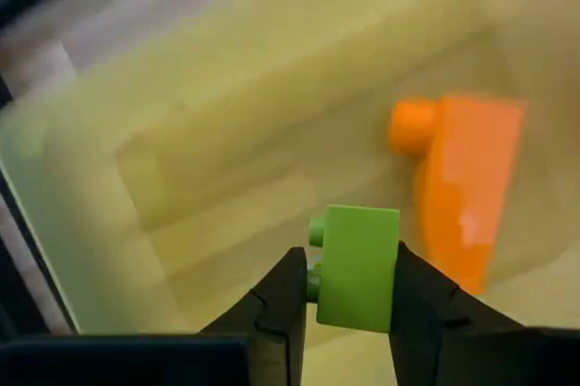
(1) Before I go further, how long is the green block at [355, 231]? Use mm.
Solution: 31
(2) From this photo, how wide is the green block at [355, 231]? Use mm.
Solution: 18
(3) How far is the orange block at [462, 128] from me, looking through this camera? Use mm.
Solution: 166
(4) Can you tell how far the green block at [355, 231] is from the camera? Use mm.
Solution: 91
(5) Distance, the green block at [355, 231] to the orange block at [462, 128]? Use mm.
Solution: 105
